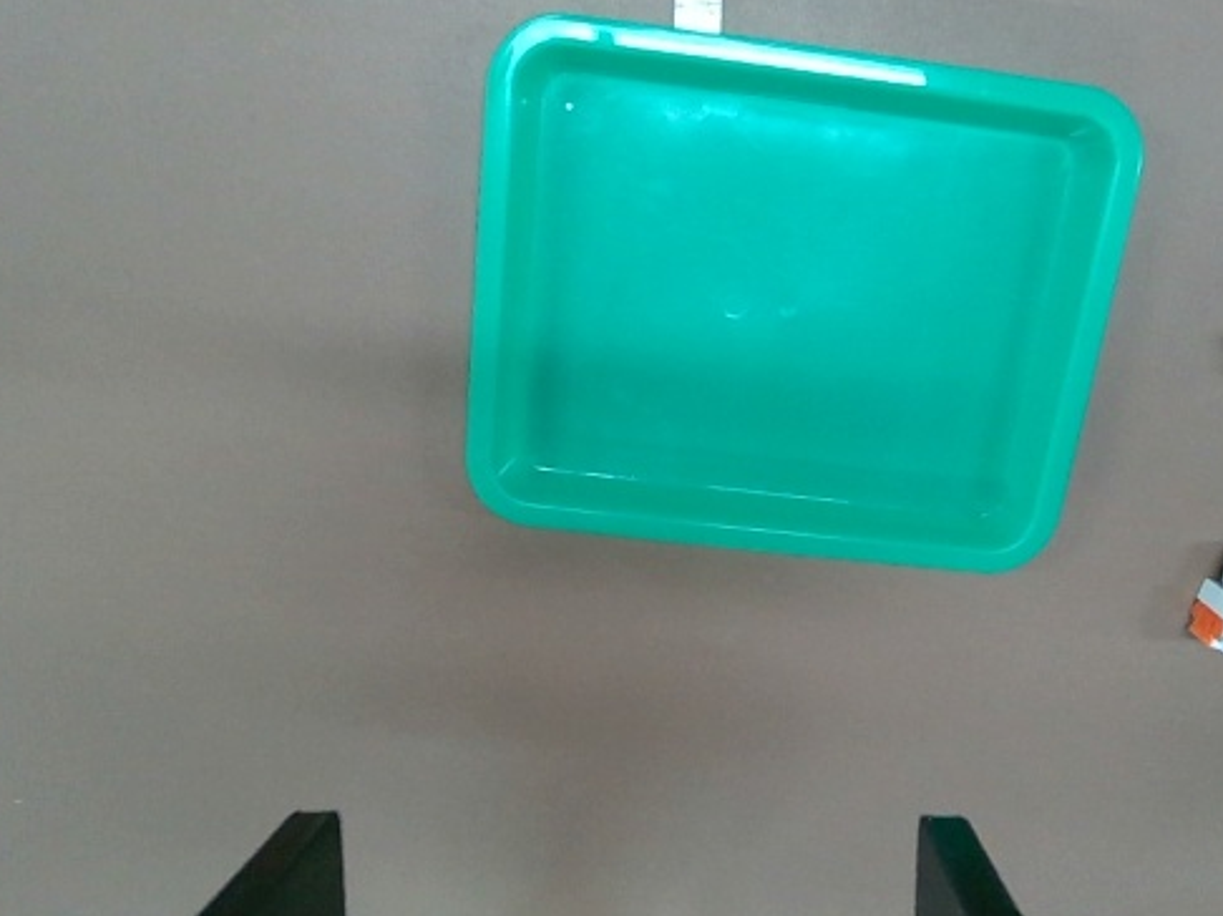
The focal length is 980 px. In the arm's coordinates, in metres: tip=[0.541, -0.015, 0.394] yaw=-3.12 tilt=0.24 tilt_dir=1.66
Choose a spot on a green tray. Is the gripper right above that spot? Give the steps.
Green tray: pixel (786, 56)
Going straight down, the gripper lands at: (662, 353)
Gap right in the image ≈ 0.065 m
Gap up in the image ≈ 0.151 m
Image right, in the arm's axes = (cos(yaw), sin(yaw)) = (cos(-3.12), sin(-3.12)) = (-1.000, -0.022)
Image up, in the arm's axes = (-sin(yaw), cos(yaw)) = (0.022, -1.000)
Move = gap right × image right + gap up × image up = 0.065 × (-1.000, -0.022) + 0.151 × (0.022, -1.000) = (-0.062, -0.152) m
Target = tip + move = (0.541, -0.015) + (-0.062, -0.152) = (0.479, -0.167) m
Length of the move = √((-0.062)² + (-0.152)²) = 0.164 m
Lined up (within 0.02 m)? 0.164 ≥ 0.02, so no
